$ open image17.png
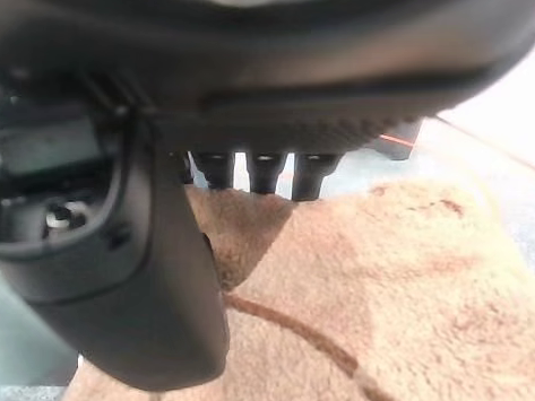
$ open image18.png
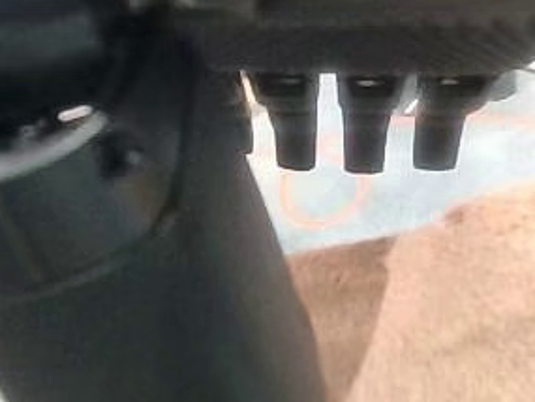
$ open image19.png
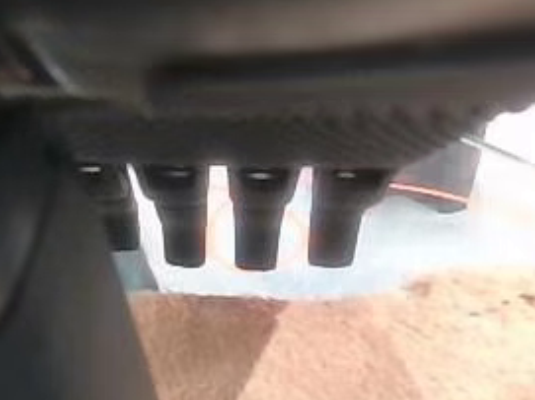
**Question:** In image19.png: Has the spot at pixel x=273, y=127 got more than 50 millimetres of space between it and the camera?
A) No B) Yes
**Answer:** B

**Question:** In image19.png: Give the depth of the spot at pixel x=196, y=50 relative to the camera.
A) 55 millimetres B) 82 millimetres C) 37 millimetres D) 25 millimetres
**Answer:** A

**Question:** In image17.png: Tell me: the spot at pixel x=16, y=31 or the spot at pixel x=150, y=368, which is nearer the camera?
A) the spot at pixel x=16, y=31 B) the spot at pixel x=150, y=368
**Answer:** A

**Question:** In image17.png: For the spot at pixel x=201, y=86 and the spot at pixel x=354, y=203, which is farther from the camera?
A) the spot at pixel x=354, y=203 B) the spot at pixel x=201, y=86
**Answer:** A

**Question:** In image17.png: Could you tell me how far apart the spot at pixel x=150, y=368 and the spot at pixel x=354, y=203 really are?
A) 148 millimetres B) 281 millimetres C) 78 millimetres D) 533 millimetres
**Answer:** A

